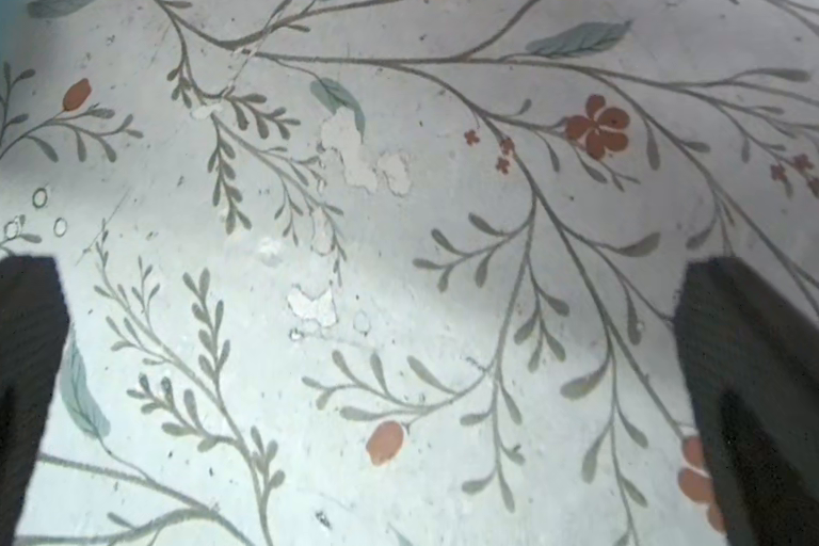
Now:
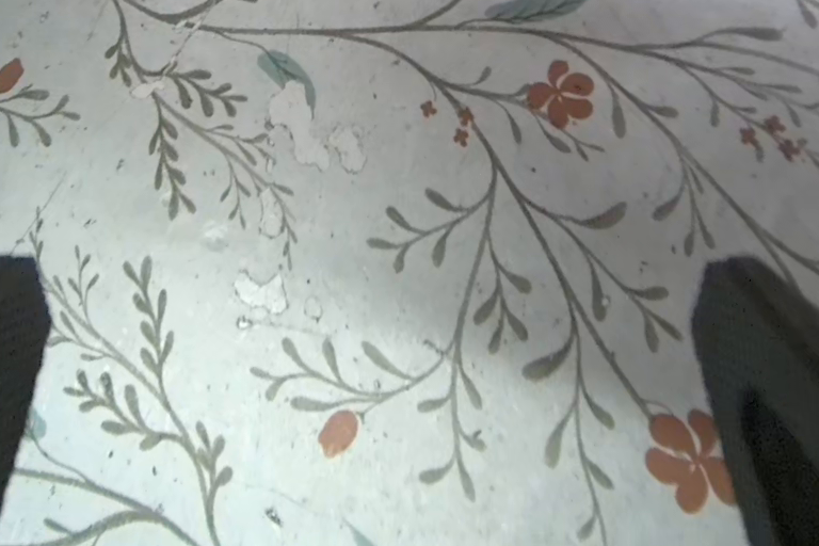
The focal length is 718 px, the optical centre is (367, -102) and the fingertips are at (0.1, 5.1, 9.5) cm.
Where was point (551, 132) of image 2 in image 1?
[589, 163]
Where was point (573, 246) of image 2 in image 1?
[609, 272]
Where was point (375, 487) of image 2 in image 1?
[420, 495]
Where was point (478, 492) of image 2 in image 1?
[517, 503]
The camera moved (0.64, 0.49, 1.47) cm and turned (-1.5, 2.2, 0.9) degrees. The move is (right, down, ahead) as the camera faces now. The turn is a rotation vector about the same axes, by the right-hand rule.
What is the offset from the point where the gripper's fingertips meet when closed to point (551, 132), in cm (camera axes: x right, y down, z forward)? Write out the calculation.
Same point in image 1: (589, 163)
Lens distortion: small
With the camera's turn undone = (589, 163) rotated by (1.5, -2.2, -0.9) degrees = (561, 136)
Parallax in x = 561 − 551 = 10 px
Pixels from centre = 561 − 367 = 194 px
Depth = (focal length × move right − pixels from centre × move ahead) ÷ parallax = (718 × 0.64 − 194 × 1.47) ÷ 10 = (459.52 − 285.18) ÷ 10 = 174.34 ÷ 10 = 17.4 cm
Right of the camera ≈ 4.5 cm
Down from the camera ≈ 5.3 cm
Offset = (right, down, depth) − fingertips = (4.5, 5.3, 17.4) − (0.1, 5.1, 9.5) = (4.4, 0.2, 7.9) cm
Between the fingers? no
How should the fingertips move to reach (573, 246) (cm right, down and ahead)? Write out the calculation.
Same point in image 1: (609, 272)
Lens distortion: small
With the camera's turn undone = (609, 272) rotated by (1.5, -2.2, -0.9) degrees = (581, 241)
Parallax in x = 581 − 573 = 8 px, too small to triangulate
Estimated depth ≈ 17.2 cm
Right of the camera ≈ 4.9 cm
Down from the camera ≈ 7.8 cm
Offset = (right, down, depth) − fingertips = (4.9, 7.8, 17.2) − (0.1, 5.1, 9.5) = (4.8, 2.7, 7.7) cm
Between the fingers? no
